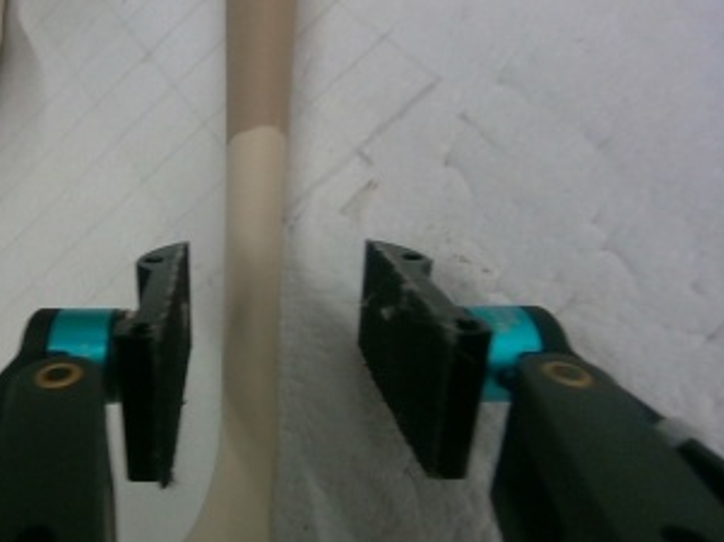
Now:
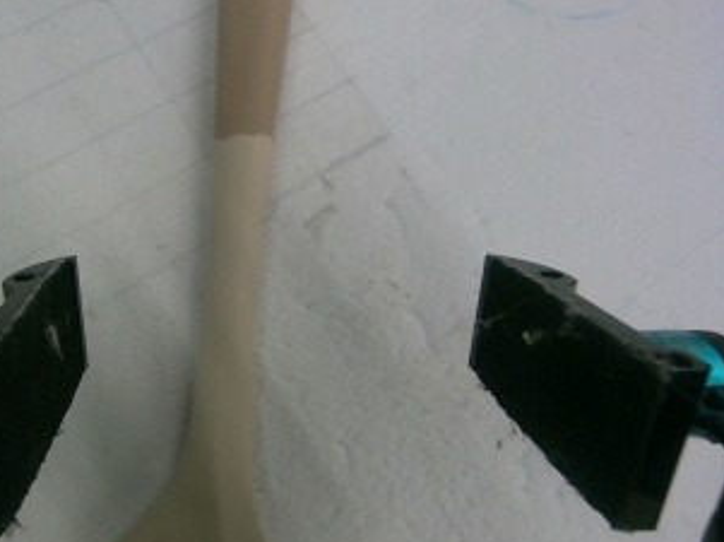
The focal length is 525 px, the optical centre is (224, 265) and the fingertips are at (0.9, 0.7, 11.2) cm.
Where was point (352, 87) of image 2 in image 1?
[387, 44]
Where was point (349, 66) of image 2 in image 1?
[383, 22]
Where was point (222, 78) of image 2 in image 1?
[229, 85]
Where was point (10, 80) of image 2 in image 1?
[85, 152]
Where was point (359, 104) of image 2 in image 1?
[398, 59]
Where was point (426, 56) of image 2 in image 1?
out of view
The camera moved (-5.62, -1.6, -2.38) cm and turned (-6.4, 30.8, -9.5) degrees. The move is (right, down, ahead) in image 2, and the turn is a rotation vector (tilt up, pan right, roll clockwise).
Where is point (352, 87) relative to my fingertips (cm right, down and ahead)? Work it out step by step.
Match in image 1: (387, 44)
Lens distortion: small
Corrected for the turn = (387, 44) rotated by (6.4, -30.8, 9.5) degrees = (140, -13)
Disparity in x = 140 - 352 = -212 px
Pixels from centre = 140 - 224 = -84 px
Depth = (focal length · move right - pixels from centre · move ahead) / disparity = (525 · (-5.62) - (-84) · (-2.38)) / (-212) = (-2950.5 - 199.92) / (-212) = -3150.42 / (-212) = 14.9 cm
Right of the camera = (x - centre x) · depth / focal length = (352 - 224) · 14.9 / 525 = 3.6 cm
Down from the camera = (y - centre y) · depth / focal length = (87 - 265) · 14.9 / 525 = -5.1 cm
Offset = (right, down, depth) - fingertips = (3.6, -5.1, 14.9) - (0.9, 0.7, 11.2) = (2.7, -5.8, 3.7) cm
Would closing now pinch that exact spot? no
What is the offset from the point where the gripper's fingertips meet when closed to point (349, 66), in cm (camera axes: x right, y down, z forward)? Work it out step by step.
Match in image 1: (383, 22)
Lens distortion: small
Corrected for the turn = (383, 22) rotated by (6.4, -30.8, 9.5) degrees = (140, -37)
Disparity in x = 140 - 349 = -209 px
Pixels from centre = 140 - 224 = -84 px
Depth = (focal length · move right - pixels from centre · move ahead) / disparity = (525 · (-5.62) - (-84) · (-2.38)) / (-209) = (-2950.5 - 199.92) / (-209) = -3150.42 / (-209) = 15.1 cm
Right of the camera = (x - centre x) · depth / focal length = (349 - 224) · 15.1 / 525 = 3.6 cm
Down from the camera = (y - centre y) · depth / focal length = (66 - 265) · 15.1 / 525 = -5.7 cm
Offset = (right, down, depth) - fingertips = (3.6, -5.7, 15.1) - (0.9, 0.7, 11.2) = (2.7, -6.4, 3.9) cm
Would closing now pinch that exact spot? no
